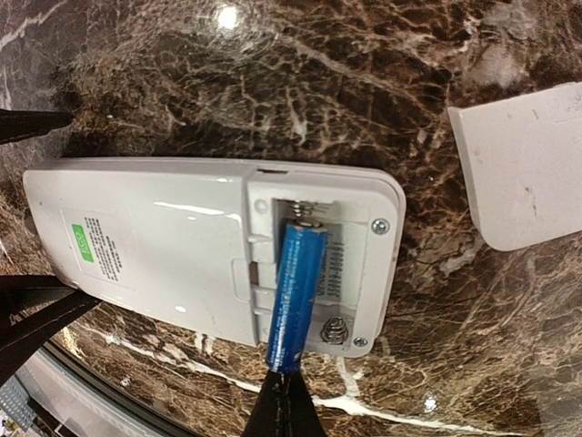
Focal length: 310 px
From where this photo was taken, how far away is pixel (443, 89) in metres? Pixel (443, 89) has a depth from the camera of 0.060 meters.
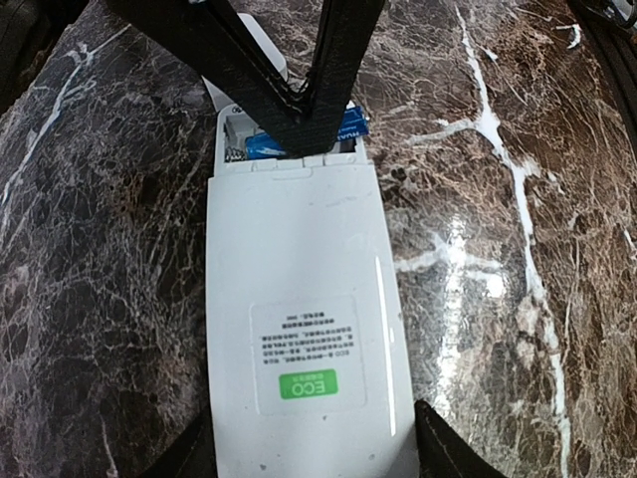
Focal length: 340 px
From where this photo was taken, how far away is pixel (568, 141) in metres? Pixel (568, 141) has a depth from the camera of 0.134 meters.
